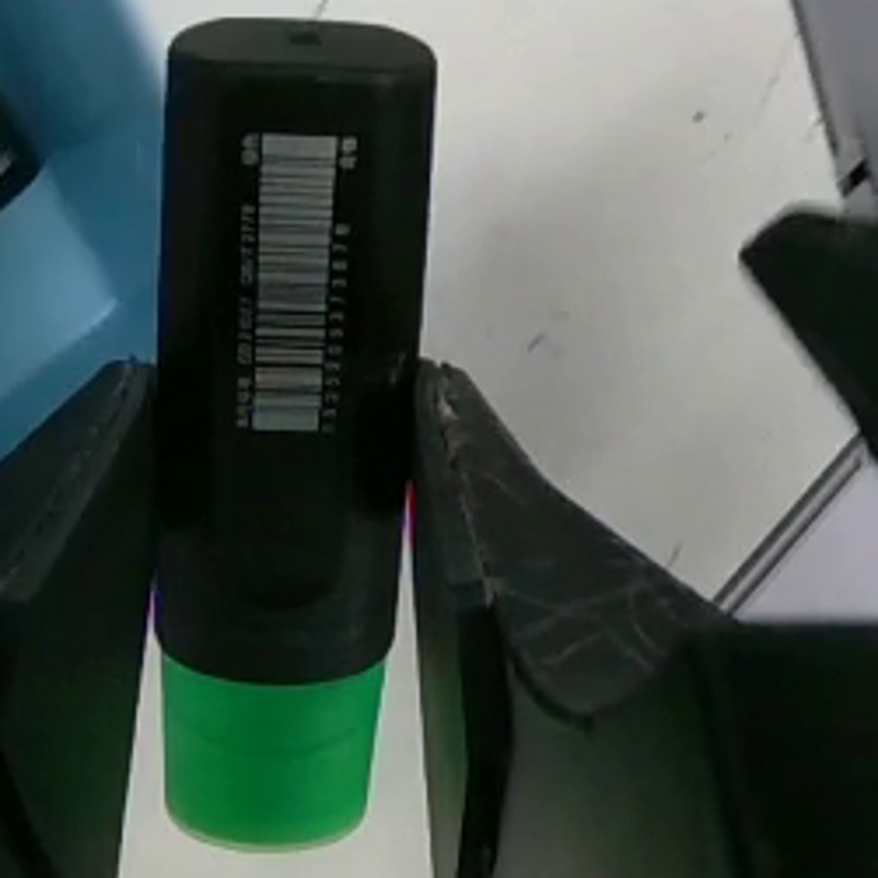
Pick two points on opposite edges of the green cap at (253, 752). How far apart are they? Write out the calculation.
True size ≈ 2.4 cm
Opposite edges: (166, 750), (372, 757)
Apparent size = √((372 − 166)² + (757 − 750)²) = 206 px
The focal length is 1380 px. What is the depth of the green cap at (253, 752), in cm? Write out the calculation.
Depth = focal length × true size ÷ apparent size = 1380 × 2.4 ÷ 206 = 16.1 cm
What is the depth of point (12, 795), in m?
0.080
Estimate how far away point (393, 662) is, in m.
0.372
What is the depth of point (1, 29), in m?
0.266
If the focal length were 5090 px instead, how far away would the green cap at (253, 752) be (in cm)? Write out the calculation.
Depth = focal length × true size ÷ apparent size = 5090 × 2.4 ÷ 206 = 59.3 cm
